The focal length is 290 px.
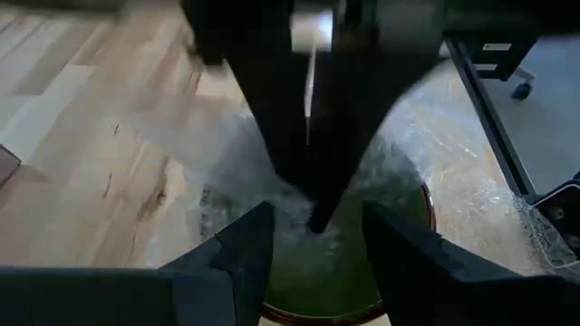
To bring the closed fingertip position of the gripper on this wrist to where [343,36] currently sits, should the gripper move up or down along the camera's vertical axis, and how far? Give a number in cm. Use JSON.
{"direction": "up", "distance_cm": 5.8}

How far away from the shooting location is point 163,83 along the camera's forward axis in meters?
0.320

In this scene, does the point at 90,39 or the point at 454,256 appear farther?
the point at 90,39

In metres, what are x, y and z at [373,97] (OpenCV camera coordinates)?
(0.028, -0.023, 0.100)

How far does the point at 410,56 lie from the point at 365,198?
0.061 metres

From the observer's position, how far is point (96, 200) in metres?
0.237

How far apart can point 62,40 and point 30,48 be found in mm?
37

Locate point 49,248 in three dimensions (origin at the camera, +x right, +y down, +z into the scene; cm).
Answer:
(-18.0, 6.1, 21.5)

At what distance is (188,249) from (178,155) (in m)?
0.089

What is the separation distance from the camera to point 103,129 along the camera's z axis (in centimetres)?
28.3

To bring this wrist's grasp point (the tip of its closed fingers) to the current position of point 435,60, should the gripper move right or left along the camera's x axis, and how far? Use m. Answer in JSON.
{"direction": "right", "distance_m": 0.035}

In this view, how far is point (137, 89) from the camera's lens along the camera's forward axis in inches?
12.44

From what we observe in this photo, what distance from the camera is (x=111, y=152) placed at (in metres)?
0.266

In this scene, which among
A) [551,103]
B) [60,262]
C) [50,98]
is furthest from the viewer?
[551,103]

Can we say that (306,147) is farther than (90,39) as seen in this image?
No

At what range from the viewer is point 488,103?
27.5cm

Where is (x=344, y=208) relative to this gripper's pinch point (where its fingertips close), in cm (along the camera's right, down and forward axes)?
(1.2, -0.1, 1.7)

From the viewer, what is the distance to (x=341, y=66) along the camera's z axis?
9.4 centimetres

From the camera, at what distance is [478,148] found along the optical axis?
24.8cm

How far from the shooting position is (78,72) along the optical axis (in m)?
0.336

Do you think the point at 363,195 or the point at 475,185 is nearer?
the point at 363,195

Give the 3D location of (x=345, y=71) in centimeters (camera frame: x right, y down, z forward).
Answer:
(1.7, -3.1, 9.5)

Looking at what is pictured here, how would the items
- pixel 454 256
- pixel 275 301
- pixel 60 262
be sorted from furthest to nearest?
pixel 60 262, pixel 275 301, pixel 454 256

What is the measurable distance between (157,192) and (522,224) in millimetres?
280

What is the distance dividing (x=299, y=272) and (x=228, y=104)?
22.3cm

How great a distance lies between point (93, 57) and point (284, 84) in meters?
0.371

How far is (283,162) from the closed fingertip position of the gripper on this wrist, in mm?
25
